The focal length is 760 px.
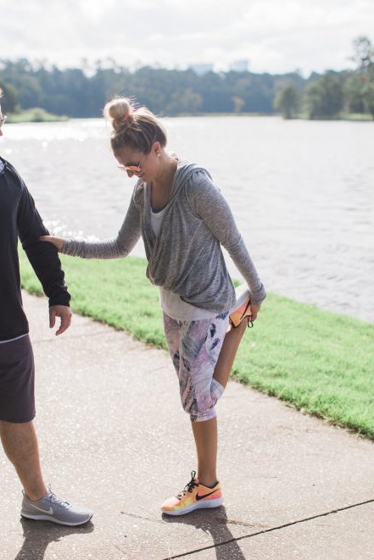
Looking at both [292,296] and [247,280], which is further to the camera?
[292,296]

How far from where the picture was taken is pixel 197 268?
330 cm

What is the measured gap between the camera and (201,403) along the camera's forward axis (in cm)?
337

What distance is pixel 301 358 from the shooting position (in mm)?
6059

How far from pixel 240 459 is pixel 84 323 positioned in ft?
10.2

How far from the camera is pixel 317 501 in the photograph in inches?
138

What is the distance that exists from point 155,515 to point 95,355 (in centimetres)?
253

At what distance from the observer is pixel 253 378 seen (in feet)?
17.3

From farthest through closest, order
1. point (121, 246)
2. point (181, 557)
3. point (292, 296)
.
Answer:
point (292, 296) > point (121, 246) > point (181, 557)

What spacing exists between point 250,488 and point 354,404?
1.44m

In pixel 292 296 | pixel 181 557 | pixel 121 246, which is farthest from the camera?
pixel 292 296

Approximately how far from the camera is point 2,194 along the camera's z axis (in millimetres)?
2972

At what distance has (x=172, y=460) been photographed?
395 cm

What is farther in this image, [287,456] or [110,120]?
[287,456]

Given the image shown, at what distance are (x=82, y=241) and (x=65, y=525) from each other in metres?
1.30

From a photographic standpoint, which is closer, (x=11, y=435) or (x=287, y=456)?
(x=11, y=435)

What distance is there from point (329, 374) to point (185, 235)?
2862 mm

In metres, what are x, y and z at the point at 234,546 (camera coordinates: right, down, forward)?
(0.19, 1.10, 3.12)

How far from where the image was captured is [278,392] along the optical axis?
5.00 metres

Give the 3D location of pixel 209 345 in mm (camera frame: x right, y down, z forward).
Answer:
(101, 288, 3363)

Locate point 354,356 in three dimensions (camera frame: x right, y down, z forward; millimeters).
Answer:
(1393, 636, 6350)

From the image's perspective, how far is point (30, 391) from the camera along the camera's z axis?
315 centimetres

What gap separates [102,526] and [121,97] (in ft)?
6.04
